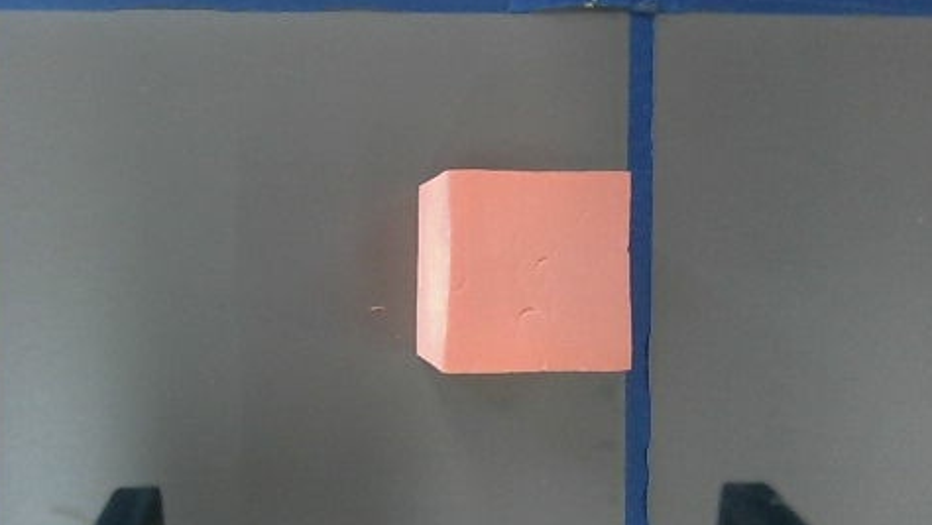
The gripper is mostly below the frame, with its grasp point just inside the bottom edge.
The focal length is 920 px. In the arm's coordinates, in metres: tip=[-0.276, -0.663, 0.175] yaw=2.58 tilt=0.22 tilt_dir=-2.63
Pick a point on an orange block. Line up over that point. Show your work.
Orange block: at (524, 272)
Going straight down, the gripper lands at: (363, 387)
Offset right in the image ≈ 0.045 m
Offset up in the image ≈ 0.041 m
Image right, in the arm's axes = (cos(yaw), sin(yaw)) = (cos(2.58), sin(2.58)) = (-0.846, 0.533)
Image up, in the arm's axes = (-sin(yaw), cos(yaw)) = (-0.533, -0.846)
Move = offset right × image right + offset up × image up = 0.045 × (-0.846, 0.533) + 0.041 × (-0.533, -0.846) = (-0.060, -0.011) m
Target = tip + move = (-0.276, -0.663) + (-0.060, -0.011) = (-0.336, -0.674) m
Length of the move = √((-0.060)² + (-0.011)²) = 0.061 m
Already lined up (within 0.02 m)? 0.061 ≥ 0.02, so no
